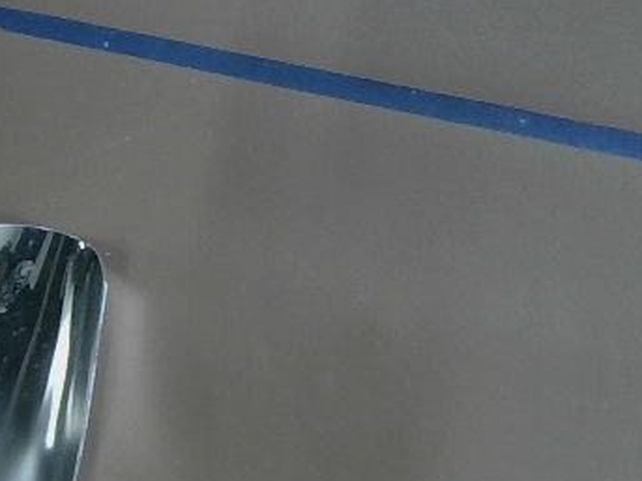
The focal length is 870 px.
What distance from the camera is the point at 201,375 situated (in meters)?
0.34

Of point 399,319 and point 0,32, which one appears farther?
point 0,32

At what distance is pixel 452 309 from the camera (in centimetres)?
33.6

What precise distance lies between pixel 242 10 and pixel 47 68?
0.08 metres

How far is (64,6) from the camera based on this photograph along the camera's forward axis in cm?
35.9

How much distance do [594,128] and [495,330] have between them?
3.39 inches

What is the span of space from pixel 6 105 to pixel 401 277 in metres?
0.18

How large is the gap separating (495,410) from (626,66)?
14.1 centimetres

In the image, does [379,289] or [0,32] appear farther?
[0,32]

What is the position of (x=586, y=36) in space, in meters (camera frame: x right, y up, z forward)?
(0.102, 0.079, 0.339)

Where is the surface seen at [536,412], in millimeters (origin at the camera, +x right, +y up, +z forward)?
(82, -65, 330)

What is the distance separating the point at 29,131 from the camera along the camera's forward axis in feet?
1.17

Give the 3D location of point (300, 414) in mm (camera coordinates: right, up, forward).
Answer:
(-8, -68, 337)

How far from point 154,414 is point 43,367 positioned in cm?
4.7

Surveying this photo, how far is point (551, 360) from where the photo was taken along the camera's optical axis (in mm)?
331

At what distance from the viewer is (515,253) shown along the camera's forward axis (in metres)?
0.34

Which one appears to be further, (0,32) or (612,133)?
(0,32)

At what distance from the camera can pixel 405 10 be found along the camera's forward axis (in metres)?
0.35

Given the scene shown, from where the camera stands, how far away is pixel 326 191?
1.127 ft

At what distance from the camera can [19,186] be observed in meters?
0.35

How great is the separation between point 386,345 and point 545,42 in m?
0.13
